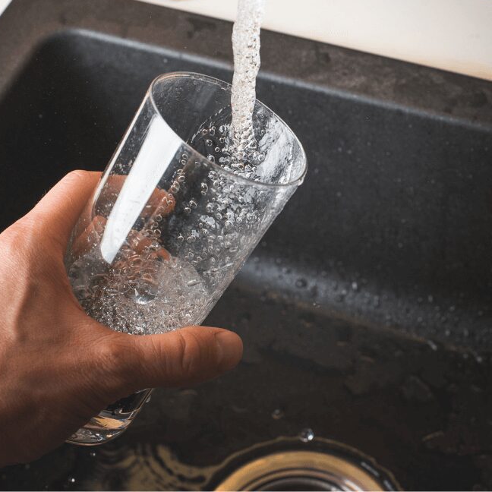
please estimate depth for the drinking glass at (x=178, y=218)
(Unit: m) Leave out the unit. 0.476
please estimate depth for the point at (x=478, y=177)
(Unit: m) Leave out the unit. 0.613
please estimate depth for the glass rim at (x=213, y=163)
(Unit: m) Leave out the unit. 0.452
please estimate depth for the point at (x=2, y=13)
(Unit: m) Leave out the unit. 0.672
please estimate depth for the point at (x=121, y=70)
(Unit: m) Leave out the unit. 0.662
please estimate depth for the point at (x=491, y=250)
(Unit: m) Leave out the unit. 0.638
